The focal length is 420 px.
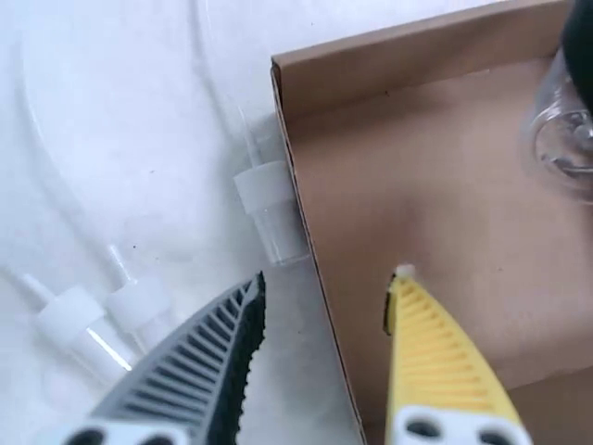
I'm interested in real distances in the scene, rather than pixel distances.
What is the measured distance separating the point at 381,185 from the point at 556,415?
114 millimetres

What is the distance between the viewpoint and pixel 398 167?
192mm

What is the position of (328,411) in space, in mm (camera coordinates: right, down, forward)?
(13, 82, 184)

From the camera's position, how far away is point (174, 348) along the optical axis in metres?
0.097

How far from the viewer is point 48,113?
0.188 metres

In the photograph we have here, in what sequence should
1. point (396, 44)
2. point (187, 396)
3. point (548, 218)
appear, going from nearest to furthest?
point (187, 396), point (396, 44), point (548, 218)

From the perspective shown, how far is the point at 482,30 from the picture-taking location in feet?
0.481

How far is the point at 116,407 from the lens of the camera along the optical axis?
3.16 inches

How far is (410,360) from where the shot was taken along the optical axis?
97mm

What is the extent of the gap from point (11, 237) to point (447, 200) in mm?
195

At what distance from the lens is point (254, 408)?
0.598ft

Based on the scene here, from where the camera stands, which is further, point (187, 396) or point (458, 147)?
point (458, 147)

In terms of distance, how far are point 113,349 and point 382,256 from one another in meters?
0.120

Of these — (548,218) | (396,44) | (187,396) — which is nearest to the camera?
(187,396)

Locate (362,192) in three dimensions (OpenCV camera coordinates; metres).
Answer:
(0.029, -0.014, 0.190)

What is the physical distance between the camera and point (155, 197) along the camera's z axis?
0.614ft

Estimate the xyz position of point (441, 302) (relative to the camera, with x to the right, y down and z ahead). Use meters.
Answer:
(0.064, 0.035, 0.188)

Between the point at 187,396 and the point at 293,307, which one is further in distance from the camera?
the point at 293,307

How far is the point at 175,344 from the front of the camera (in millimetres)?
98

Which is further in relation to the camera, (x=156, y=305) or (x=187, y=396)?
(x=156, y=305)

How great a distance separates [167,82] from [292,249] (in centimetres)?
9.5

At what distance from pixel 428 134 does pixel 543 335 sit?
104 mm

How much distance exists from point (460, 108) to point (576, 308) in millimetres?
106
